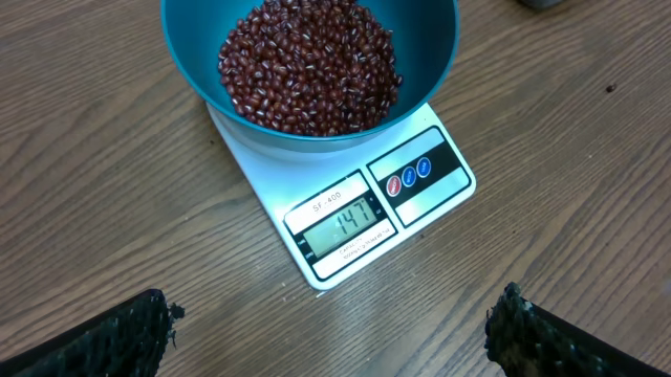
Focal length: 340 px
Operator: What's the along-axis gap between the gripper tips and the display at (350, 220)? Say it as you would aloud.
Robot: Fourteen centimetres.
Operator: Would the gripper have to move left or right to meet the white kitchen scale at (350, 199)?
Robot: Right.
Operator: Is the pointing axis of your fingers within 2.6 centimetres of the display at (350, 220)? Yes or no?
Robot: No.
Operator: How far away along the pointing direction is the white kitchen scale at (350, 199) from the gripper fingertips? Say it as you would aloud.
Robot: Fifteen centimetres.
